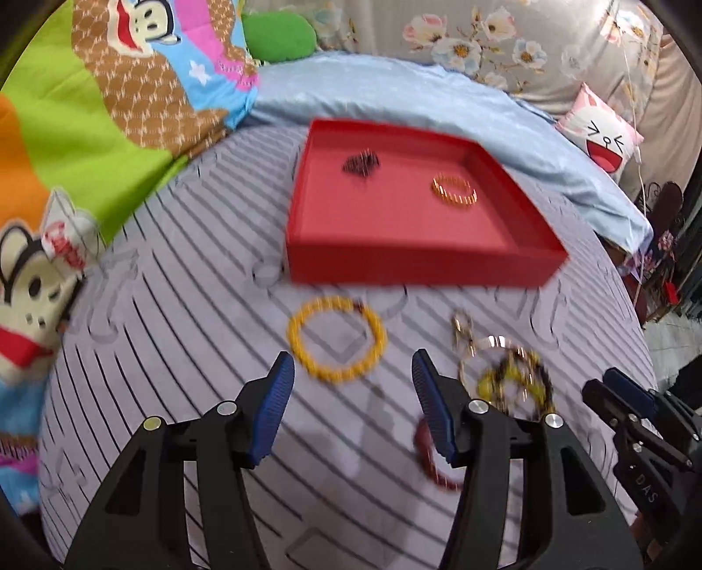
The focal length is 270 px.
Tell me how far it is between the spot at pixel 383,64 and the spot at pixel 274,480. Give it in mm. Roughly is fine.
That's roughly 1199 mm.

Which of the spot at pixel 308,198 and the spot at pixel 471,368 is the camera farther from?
The spot at pixel 308,198 is further away.

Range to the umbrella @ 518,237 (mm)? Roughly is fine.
I don't see the umbrella anywhere in the frame.

